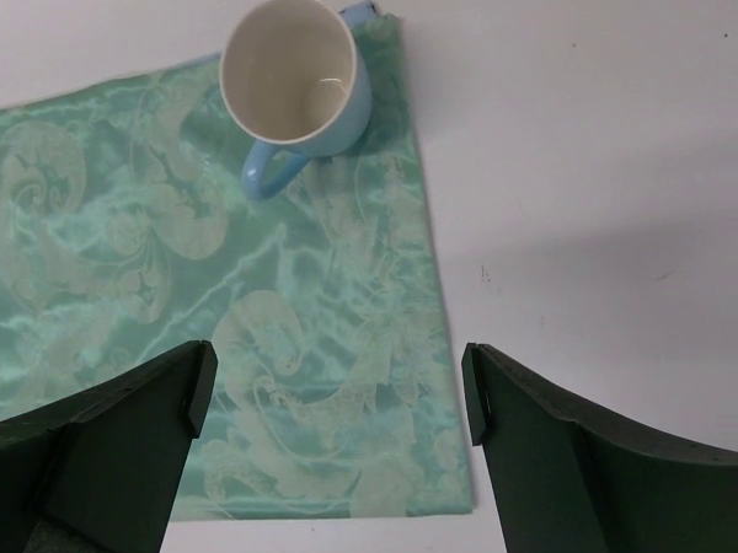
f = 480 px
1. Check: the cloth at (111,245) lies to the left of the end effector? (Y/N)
Y.
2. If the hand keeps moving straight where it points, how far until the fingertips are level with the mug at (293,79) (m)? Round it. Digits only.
0.25
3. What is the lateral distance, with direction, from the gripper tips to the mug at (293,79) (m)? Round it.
0.04 left
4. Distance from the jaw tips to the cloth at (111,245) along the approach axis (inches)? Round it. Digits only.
9
